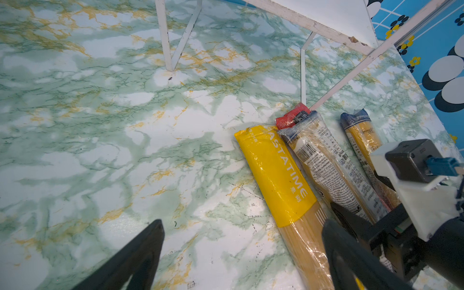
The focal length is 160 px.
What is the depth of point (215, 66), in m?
0.337
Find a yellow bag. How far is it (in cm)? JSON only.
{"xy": [298, 214], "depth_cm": 23.5}
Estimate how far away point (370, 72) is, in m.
0.498
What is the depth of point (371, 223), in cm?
19.6
